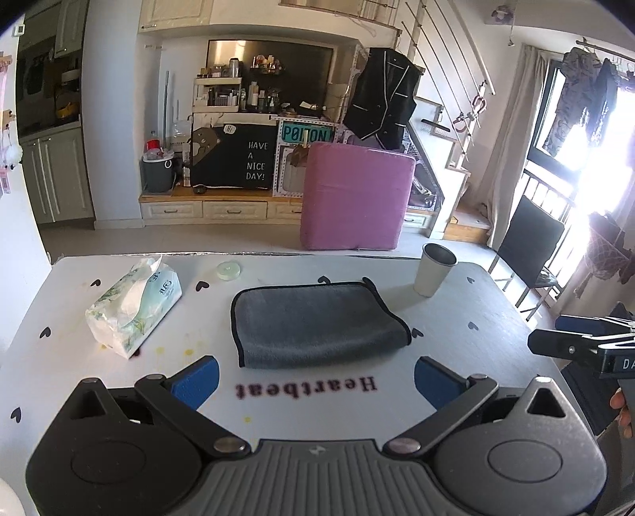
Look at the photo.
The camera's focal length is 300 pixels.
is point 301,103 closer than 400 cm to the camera Yep.
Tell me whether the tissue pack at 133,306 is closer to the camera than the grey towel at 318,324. Yep.
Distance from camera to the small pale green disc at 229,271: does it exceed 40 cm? Yep.
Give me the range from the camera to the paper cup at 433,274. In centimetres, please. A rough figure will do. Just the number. 60
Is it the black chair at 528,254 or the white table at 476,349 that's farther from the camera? black chair
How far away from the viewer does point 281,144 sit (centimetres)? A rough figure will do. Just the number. 180
